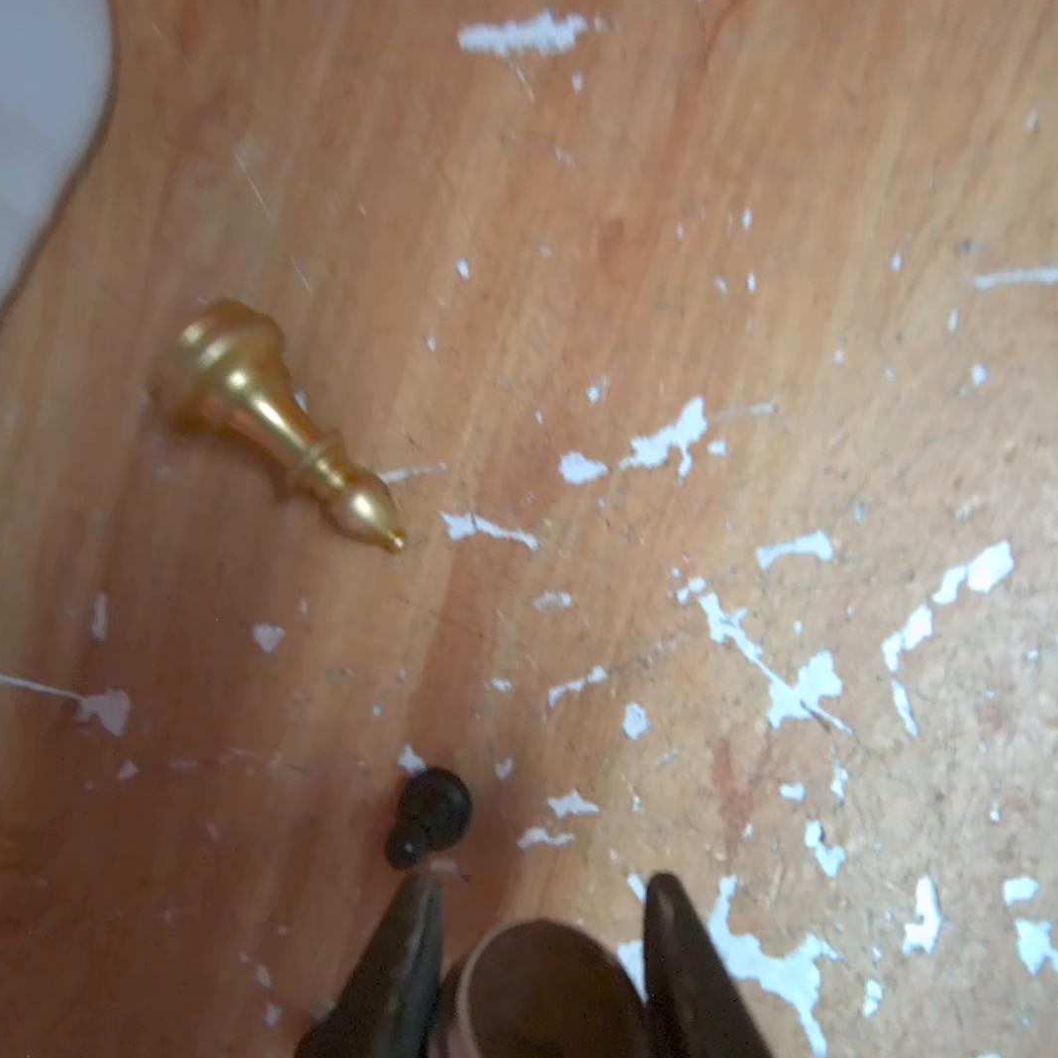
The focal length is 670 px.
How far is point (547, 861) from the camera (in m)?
0.141
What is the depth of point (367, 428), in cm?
15.0
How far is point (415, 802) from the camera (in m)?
0.137
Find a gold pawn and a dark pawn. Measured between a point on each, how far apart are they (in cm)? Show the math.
Gold pawn: at (218, 387), depth ≈ 12.9 cm
Dark pawn: at (435, 800), depth ≈ 13.7 cm
Difference in the image plane ≈ 8.8 cm
Depth difference = 13.7 − 12.9 = 0.8 cm
Distance = √(difference in the image plane² + depth difference²) = √(8.8² + 0.8²) = 8.8 cm
